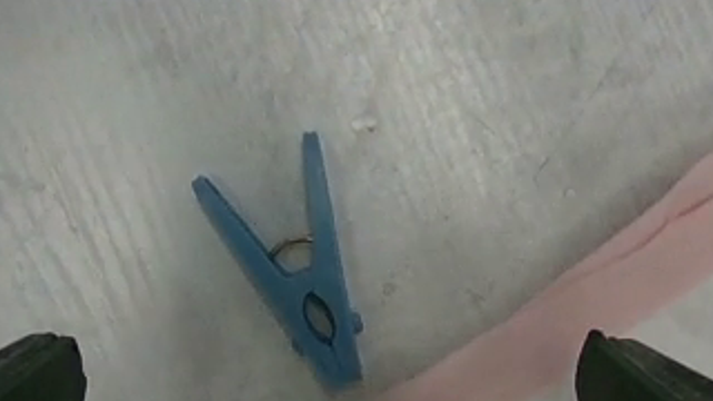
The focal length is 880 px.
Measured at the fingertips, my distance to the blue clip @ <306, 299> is 0.05 metres.
